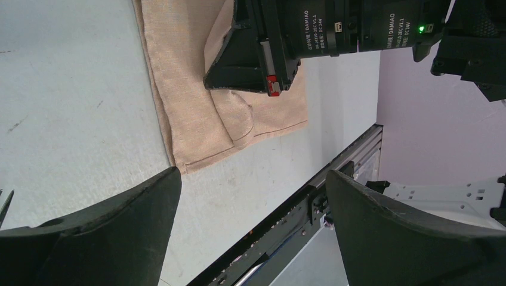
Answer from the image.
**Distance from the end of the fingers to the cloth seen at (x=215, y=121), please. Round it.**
18 cm from the fingertips.

